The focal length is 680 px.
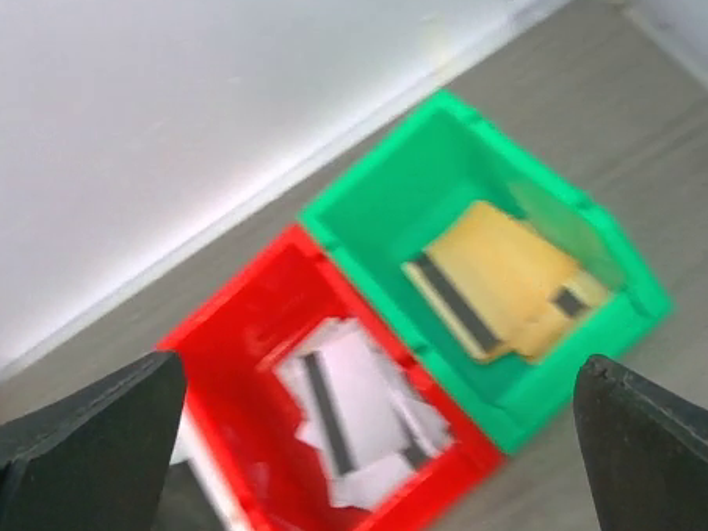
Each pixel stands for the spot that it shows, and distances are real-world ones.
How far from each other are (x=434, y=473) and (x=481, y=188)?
195 millimetres

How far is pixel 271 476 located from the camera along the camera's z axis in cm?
40.6

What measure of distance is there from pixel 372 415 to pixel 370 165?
0.505 feet

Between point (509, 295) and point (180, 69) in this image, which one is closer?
point (509, 295)

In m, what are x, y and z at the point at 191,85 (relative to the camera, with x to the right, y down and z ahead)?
(-0.109, -0.122, 0.468)

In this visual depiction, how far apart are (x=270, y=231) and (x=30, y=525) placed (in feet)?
1.45

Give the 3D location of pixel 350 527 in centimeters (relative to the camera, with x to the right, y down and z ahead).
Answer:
(-0.2, 15.3, 39.1)

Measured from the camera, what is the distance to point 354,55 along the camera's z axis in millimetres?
498

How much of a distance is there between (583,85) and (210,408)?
32.7cm

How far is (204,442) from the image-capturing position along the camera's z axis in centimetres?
37.2

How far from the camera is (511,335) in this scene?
1.314 ft

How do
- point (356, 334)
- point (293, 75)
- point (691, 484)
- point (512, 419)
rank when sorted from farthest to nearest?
1. point (293, 75)
2. point (356, 334)
3. point (512, 419)
4. point (691, 484)

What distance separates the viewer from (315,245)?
0.40m

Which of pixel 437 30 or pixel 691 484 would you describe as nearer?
pixel 691 484

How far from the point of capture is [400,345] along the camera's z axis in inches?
13.75

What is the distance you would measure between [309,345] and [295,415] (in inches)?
1.89

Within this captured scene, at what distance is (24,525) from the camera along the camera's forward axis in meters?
0.09

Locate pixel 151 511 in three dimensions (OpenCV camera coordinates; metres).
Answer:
(-0.039, 0.048, 0.132)

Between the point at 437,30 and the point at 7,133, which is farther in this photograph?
the point at 437,30

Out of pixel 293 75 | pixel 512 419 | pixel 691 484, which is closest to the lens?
pixel 691 484

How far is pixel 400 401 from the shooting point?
40.8 centimetres

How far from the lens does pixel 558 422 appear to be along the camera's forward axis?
1.230 feet

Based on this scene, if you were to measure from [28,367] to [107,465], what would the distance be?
0.52 meters
